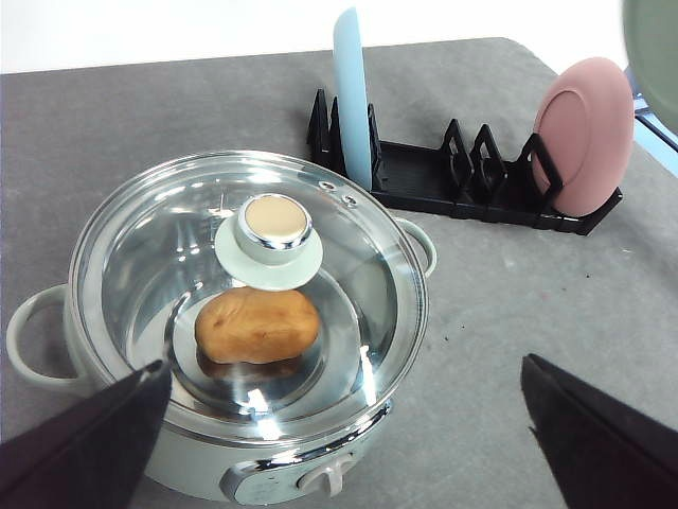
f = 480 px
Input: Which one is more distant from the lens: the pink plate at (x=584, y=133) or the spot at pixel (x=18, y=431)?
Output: the pink plate at (x=584, y=133)
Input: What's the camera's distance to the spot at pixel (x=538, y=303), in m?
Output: 0.584 m
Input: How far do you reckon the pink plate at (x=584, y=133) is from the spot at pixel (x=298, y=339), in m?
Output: 0.430 m
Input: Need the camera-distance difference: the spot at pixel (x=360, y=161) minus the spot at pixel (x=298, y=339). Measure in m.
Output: 0.140 m
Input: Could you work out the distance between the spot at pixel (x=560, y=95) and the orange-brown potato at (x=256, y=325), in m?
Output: 0.506 m
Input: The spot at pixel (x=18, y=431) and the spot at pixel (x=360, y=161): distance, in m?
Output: 0.380 m
